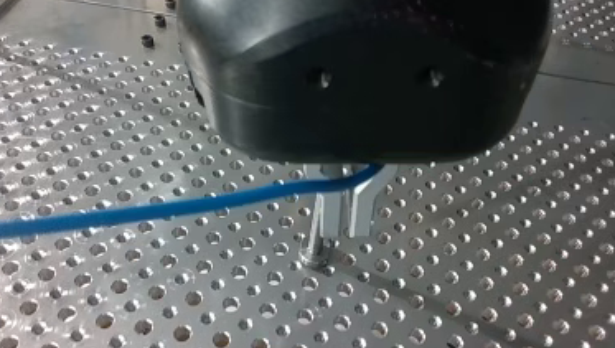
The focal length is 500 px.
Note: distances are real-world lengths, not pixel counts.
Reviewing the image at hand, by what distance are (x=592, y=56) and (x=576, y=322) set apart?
0.929ft

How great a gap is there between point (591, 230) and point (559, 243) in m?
0.027

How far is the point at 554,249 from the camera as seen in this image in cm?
30.9

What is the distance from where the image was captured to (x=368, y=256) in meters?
0.294

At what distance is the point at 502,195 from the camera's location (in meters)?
0.336

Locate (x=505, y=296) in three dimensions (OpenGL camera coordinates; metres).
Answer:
(0.113, -0.070, -0.285)

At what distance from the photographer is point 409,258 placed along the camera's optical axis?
29.6 cm

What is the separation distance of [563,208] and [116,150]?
29.7 centimetres

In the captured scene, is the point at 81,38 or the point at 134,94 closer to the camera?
the point at 134,94

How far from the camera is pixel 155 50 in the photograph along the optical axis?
40.8 centimetres

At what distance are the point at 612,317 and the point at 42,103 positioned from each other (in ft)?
1.272

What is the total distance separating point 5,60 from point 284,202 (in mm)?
247

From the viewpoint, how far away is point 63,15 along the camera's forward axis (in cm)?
42.8

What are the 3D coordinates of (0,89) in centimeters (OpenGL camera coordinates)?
(-21.8, 6.0, -36.0)

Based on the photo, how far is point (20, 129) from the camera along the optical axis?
337 mm

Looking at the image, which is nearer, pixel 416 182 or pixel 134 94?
pixel 416 182

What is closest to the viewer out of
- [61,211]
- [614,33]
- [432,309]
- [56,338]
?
[56,338]

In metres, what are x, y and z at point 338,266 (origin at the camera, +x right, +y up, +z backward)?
(0.018, -0.053, -0.288)

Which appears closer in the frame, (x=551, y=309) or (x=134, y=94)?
(x=551, y=309)

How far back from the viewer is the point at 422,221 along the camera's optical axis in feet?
1.032

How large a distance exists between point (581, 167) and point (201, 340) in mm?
286

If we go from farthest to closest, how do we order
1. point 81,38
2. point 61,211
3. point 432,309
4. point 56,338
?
point 81,38 → point 61,211 → point 432,309 → point 56,338

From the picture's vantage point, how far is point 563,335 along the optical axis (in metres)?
0.271
